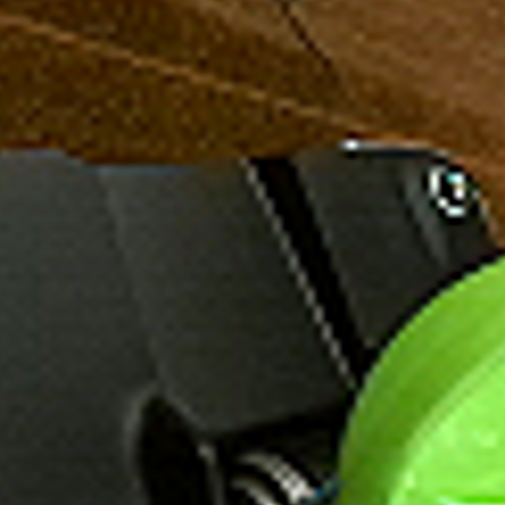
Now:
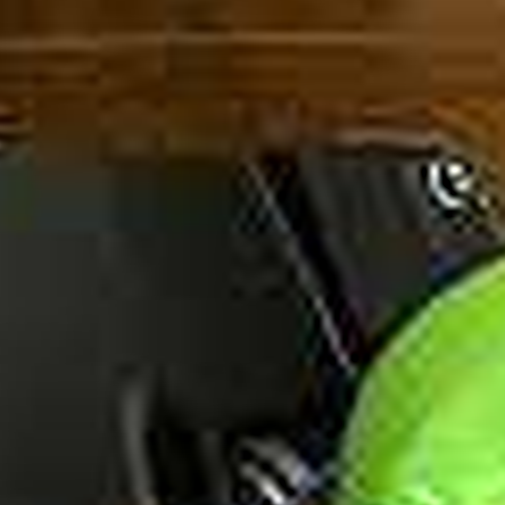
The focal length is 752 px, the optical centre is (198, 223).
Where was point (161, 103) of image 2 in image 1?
[250, 153]
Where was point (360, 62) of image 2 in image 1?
hidden
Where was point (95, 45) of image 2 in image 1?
[205, 84]
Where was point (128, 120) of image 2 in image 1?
[215, 156]
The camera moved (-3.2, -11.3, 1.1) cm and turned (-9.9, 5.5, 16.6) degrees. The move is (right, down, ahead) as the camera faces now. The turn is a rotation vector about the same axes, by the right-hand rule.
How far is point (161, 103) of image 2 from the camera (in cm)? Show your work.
Same point in image 1: (250, 153)
Lens distortion: small
With the camera's turn undone = (250, 153) rotated by (9.9, -5.5, -16.6) degrees = (137, 18)
Disparity in y = 18 - 103 = -85 px
Pixels from centre = 18 - 223 = -205 px
Depth = (focal length × move down - pixels from centre × move ahead) / disparity = (752 × (-11.3) - (-205) × 1.1) / (-85) = (-8497.6 - (-225.5)) / (-85) = -8272.1 / (-85) = 97.3 cm
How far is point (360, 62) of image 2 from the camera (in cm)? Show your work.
Same point in image 1: hidden, so can't triangulate
Depth ≈ 119.8 cm
